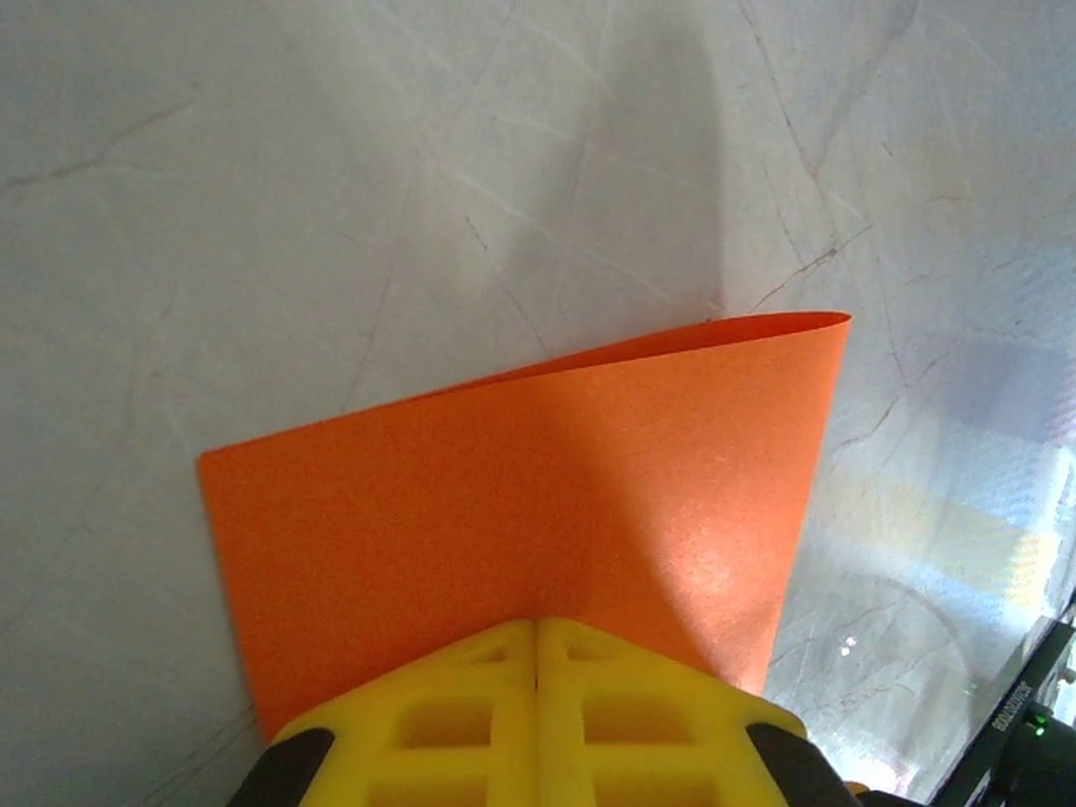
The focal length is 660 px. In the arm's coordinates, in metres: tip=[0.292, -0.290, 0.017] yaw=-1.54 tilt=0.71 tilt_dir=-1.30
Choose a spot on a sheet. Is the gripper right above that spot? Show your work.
Sheet: pixel (505, 488)
Going straight down, the gripper lands at: (527, 650)
Error right in the image: about -0.005 m
Error up in the image: about 0.028 m
Image right, in the arm's axes = (cos(yaw), sin(yaw)) = (cos(-1.54), sin(-1.54)) = (0.031, -1.000)
Image up, in the arm's axes = (-sin(yaw), cos(yaw)) = (1.000, 0.031)
Move = error right * image right + error up * image up = -0.005 * (0.031, -1.000) + 0.028 * (1.000, 0.031) = (0.028, 0.006) m
Goal = tip + move = (0.292, -0.290) + (0.028, 0.006) = (0.320, -0.284) m
Length of the move = sqrt(0.028^2 + 0.006^2) = 0.029 m
Lined up (within 0.02 m)? 0.029 >= 0.02, so no
